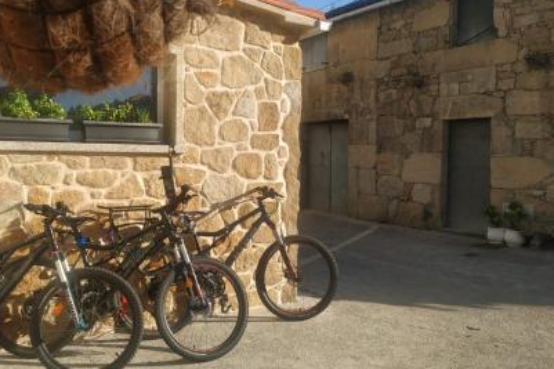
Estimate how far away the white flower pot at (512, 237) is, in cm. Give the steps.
Endpoints: (503, 238), (524, 238)
Actual span ≈ 28.5 cm
Span in pixels = 524 − 503 = 21 px
Focal length ≈ 550 px
Depth = focal length × actual span ÷ span in pixels = 550 × 28.5 ÷ 21 = 746.4 cm
